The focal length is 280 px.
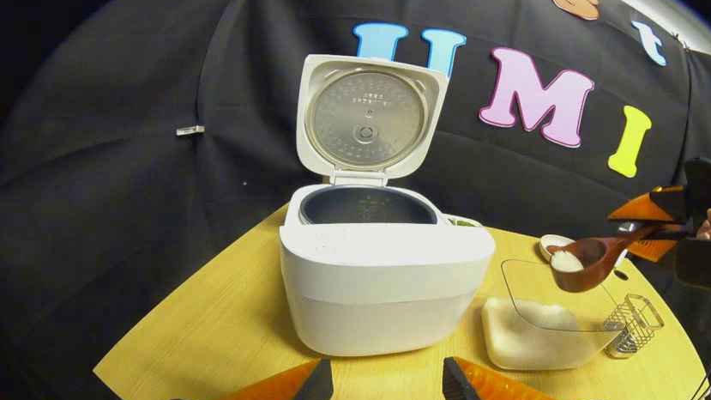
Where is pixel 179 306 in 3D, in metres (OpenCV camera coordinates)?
(-0.292, 0.176, 0.345)

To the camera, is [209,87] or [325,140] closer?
[325,140]

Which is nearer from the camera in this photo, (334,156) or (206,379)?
(206,379)

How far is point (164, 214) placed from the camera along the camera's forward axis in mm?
701

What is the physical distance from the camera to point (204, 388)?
0.704ft

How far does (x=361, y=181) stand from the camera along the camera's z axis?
50.5cm

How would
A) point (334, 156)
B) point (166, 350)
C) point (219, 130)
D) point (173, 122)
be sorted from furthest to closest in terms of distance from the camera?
point (219, 130) → point (173, 122) → point (334, 156) → point (166, 350)

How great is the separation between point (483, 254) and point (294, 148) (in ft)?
2.369

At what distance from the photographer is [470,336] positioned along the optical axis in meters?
0.333

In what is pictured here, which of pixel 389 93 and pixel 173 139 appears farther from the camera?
pixel 173 139

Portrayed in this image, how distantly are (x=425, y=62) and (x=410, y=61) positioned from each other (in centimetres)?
4.5

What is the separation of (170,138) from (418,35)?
80.2 centimetres

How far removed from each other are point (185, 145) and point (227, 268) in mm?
538

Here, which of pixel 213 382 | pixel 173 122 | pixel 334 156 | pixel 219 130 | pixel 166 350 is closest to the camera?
pixel 213 382

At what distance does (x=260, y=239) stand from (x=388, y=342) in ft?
1.315

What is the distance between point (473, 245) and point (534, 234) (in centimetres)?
66.3

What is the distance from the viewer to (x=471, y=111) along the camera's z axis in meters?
0.712

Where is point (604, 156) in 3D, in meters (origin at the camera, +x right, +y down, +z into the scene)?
(0.778, -0.205, 0.601)

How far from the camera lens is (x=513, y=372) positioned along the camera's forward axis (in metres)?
0.254

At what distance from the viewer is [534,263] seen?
0.547 m

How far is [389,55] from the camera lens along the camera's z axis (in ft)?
2.333

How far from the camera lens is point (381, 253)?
0.226 metres

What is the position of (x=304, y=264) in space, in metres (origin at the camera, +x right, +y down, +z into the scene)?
(-0.044, 0.060, 0.220)
